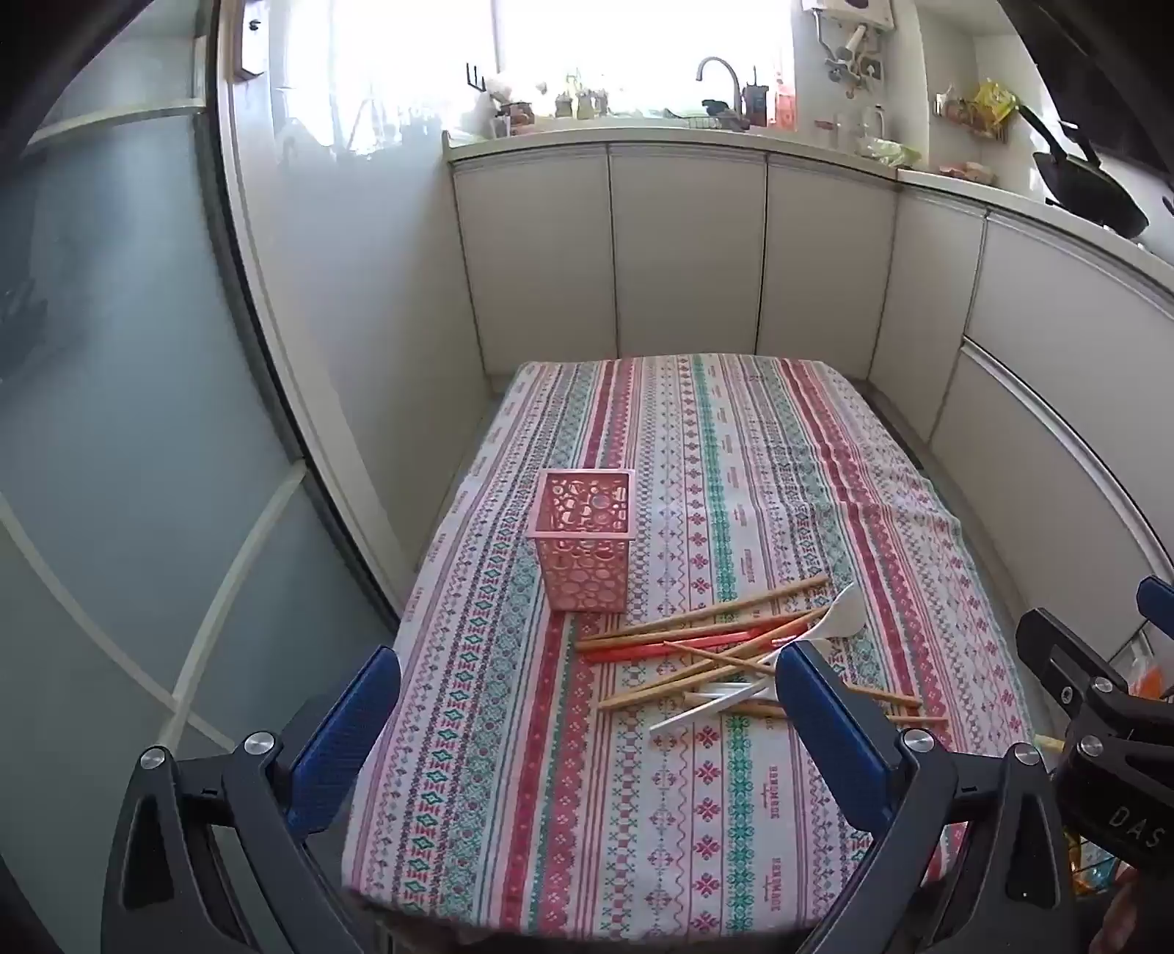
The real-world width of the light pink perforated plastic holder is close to 7.2 cm.
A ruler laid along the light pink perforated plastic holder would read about 12.2 cm.
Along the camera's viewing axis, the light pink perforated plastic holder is 32.8 cm out.
